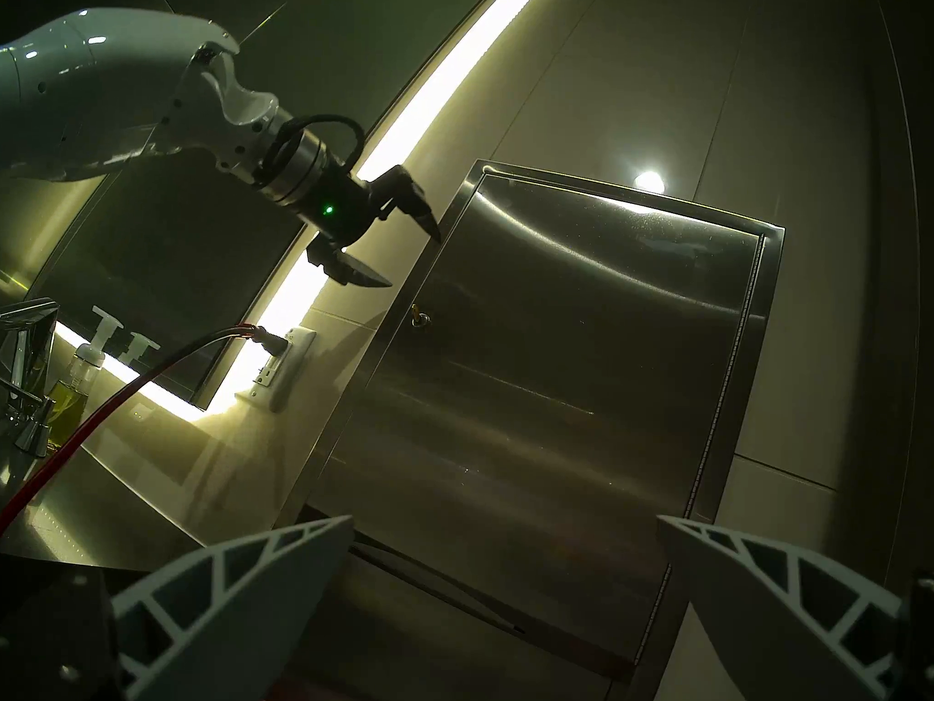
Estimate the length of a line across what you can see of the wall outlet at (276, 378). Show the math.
True span ≈ 12.2 cm
Edge pixels: (255, 405), (315, 332)
Span in the image = √((315 - 255)² + (405 - 332)²) = 94 px
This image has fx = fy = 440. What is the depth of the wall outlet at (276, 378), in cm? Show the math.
Depth = focal length × true span / span in the image = 440 × 12.2 / 94 = 57.1 cm
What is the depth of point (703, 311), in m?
0.50
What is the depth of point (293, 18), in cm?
83.9
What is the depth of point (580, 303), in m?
0.53
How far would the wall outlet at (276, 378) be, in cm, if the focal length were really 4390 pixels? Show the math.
Depth = focal length × true span / span in the image = 4390 × 12.2 / 94 = 569.8 cm
